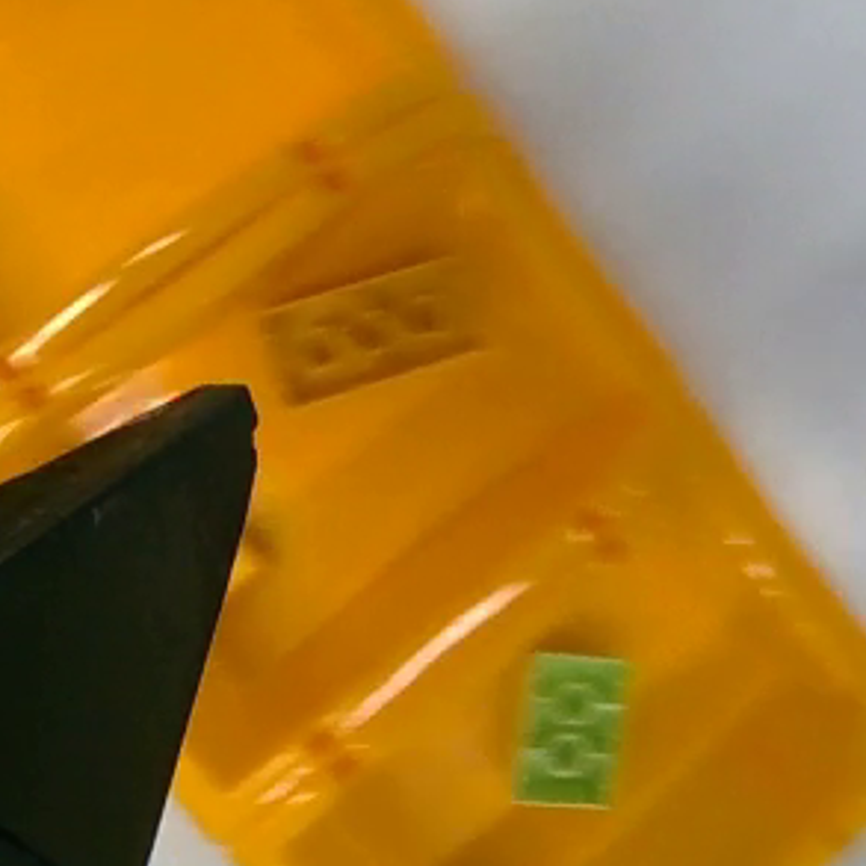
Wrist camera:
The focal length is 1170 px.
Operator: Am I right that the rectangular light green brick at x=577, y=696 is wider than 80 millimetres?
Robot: no
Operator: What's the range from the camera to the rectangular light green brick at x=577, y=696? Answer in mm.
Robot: Around 368 millimetres.
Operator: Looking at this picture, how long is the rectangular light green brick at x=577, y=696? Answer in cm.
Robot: close to 4.5 centimetres
